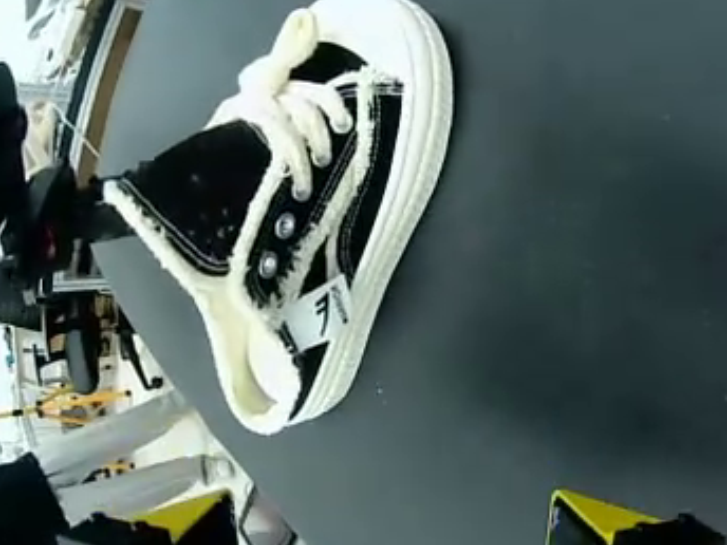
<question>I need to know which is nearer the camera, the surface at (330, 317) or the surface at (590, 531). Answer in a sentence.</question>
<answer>For the surface at (330, 317) versus the surface at (590, 531), closer to the camera is the surface at (590, 531).</answer>
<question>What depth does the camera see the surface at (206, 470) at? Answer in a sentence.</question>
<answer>The depth at the surface at (206, 470) is 171.0 cm.</answer>
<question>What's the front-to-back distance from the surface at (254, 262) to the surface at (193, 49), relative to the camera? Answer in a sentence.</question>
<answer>Subtracting the depth of the surface at (254, 262) from that of the surface at (193, 49) gives 25.4 cm.</answer>
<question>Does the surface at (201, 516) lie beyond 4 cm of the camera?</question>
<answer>yes</answer>
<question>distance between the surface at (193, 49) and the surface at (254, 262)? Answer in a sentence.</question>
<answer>A string stretched from the surface at (193, 49) to the surface at (254, 262) would measure 38.9 cm.</answer>
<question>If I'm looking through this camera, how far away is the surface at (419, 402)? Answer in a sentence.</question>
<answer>Measured from the camera, the surface at (419, 402) is 24.0 cm away.</answer>
